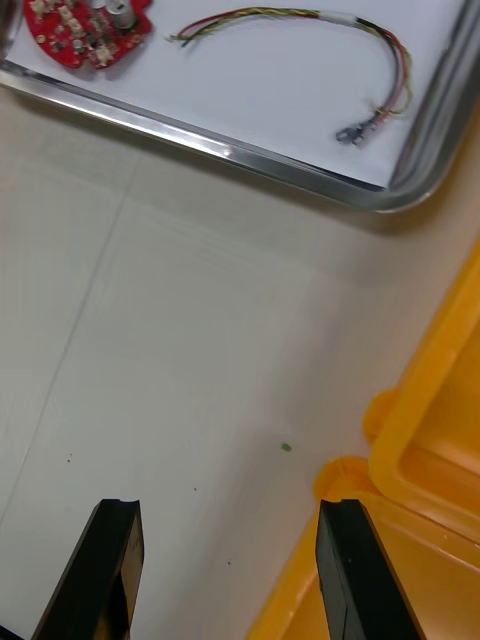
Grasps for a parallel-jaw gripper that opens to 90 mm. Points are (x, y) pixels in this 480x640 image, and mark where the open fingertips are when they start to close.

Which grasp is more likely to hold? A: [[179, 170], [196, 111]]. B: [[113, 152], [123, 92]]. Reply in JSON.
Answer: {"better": "A", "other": "misses"}

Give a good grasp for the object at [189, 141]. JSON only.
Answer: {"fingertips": [[175, 164], [194, 117]]}

